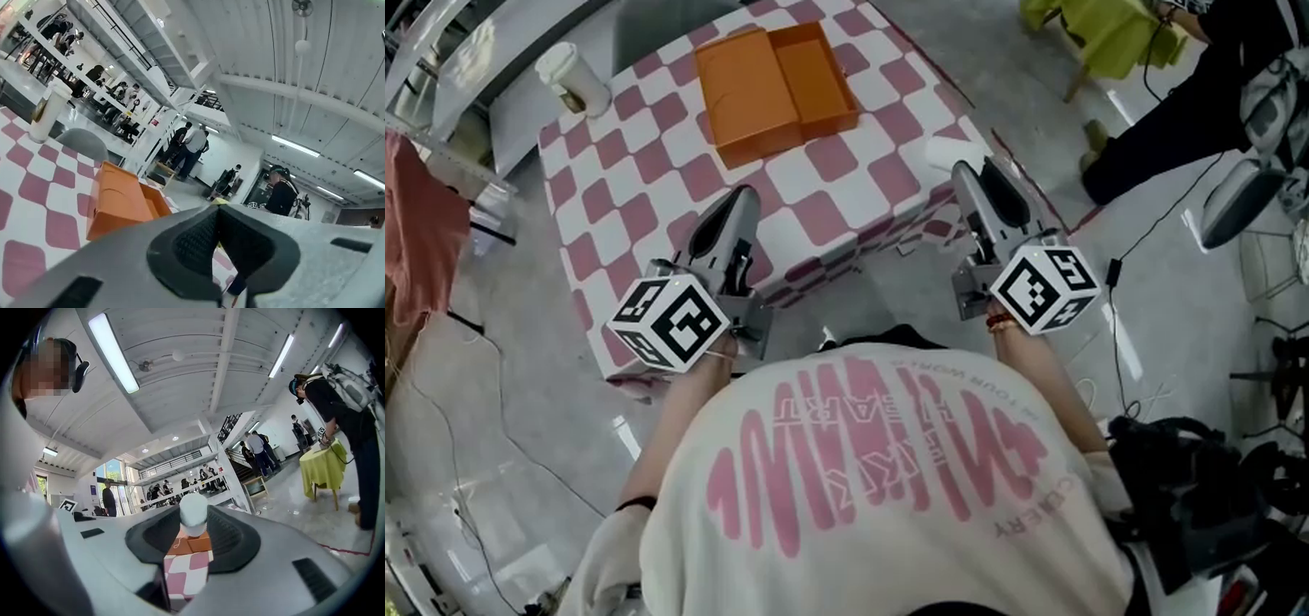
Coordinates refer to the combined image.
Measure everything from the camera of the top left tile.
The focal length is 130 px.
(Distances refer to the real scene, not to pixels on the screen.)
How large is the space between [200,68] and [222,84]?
81.8 centimetres

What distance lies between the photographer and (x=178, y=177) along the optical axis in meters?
3.874

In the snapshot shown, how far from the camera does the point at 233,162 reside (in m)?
4.852

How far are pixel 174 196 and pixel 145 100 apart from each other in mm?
3640

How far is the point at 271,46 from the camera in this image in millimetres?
1251

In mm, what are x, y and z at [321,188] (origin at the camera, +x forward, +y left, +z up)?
(3479, -5159, -1569)

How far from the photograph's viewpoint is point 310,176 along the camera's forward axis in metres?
3.877

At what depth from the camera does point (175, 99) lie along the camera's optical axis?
203.1 centimetres

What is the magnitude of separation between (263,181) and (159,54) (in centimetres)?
611.8

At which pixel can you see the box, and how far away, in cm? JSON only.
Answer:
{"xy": [118, 210], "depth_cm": 25.1}

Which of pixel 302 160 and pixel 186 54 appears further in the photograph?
pixel 186 54

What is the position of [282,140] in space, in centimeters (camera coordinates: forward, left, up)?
(251.0, -212.7, 29.3)

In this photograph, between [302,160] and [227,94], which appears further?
[302,160]

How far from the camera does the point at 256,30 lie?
3.794 ft

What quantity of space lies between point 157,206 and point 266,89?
7.932 ft

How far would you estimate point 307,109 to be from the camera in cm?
171.1

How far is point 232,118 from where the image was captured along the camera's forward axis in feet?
12.302

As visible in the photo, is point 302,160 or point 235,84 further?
point 302,160
